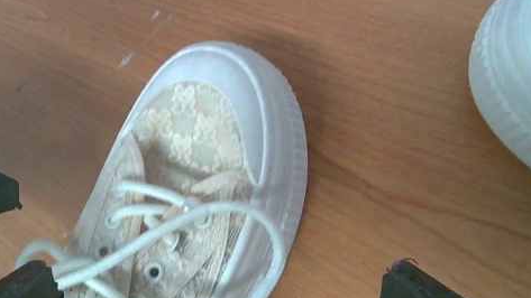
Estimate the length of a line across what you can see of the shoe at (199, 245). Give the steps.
True size ≈ 9.7 cm
Edge pixels: (90, 197), (277, 279)
Apparent size = √((277 − 90)² + (279 − 197)²) = 204 px
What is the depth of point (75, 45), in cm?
33.4
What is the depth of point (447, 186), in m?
0.199
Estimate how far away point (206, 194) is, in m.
0.194
